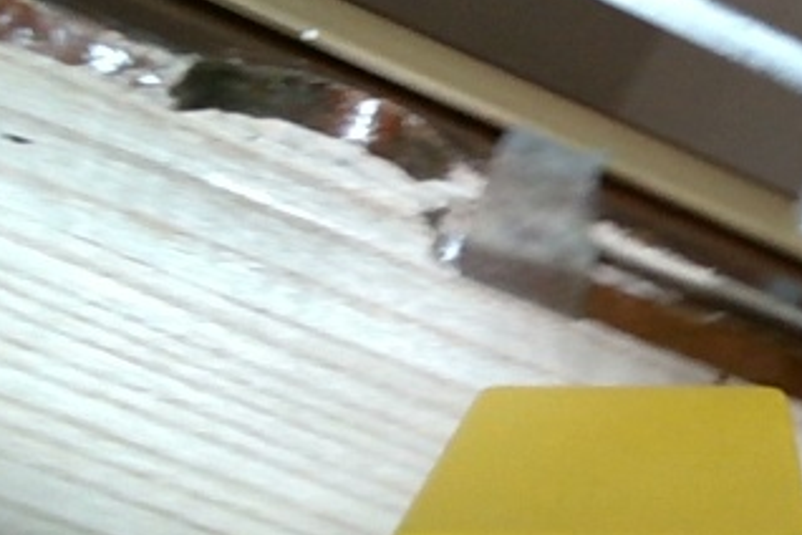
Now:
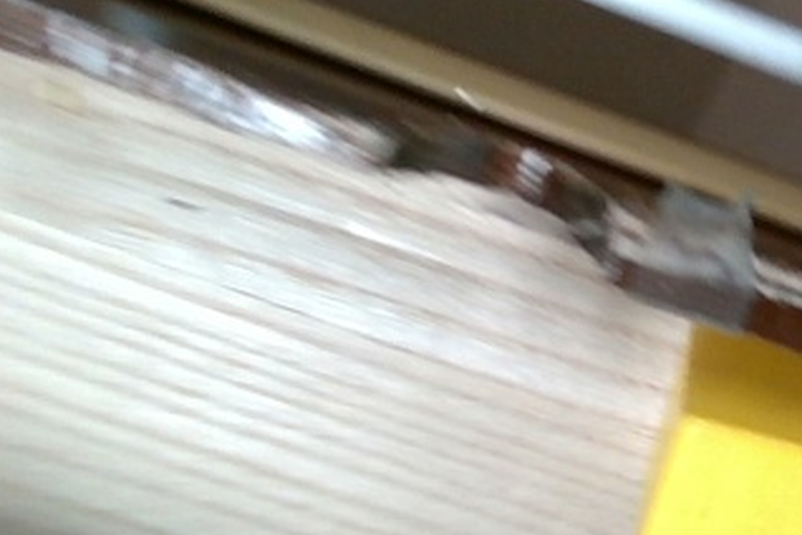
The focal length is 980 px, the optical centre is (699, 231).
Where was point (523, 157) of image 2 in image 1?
[366, 104]
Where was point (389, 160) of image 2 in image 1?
[198, 97]
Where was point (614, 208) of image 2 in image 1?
[458, 162]
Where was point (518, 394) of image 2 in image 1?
[385, 367]
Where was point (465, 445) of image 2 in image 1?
[327, 418]
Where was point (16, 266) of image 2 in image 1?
out of view
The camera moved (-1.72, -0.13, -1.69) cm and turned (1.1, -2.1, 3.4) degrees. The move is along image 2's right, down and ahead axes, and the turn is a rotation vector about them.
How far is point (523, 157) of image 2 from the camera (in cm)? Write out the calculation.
In image 1: (366, 104)
Lens distortion: small
Without the rotation = (366, 104) rotated by (-1.1, 2.1, -3.4) degrees = (400, 143)
Parallax in x = 400 - 523 = -123 px
Pixels from centre = 400 - 699 = -299 px
Depth = (focal length · move right - pixels from centre · move ahead) / parallax = (980 · (-1.72) - (-299) · (-1.69)) / (-123) = (-1685.6 - 505.31) / (-123) = -2190.91 / (-123) = 17.8 cm
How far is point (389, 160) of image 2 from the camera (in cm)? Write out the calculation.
In image 1: (198, 97)
Lens distortion: small
Without the rotation = (198, 97) rotated by (-1.1, 2.1, -3.4) degrees = (237, 147)
Parallax in x = 237 - 389 = -152 px
Pixels from centre = 237 - 699 = -462 px
Depth = (focal length · move right - pixels from centre · move ahead) / parallax = (980 · (-1.72) - (-462) · (-1.69)) / (-152) = (-1685.6 - 780.78) / (-152) = -2466.38 / (-152) = 16.2 cm
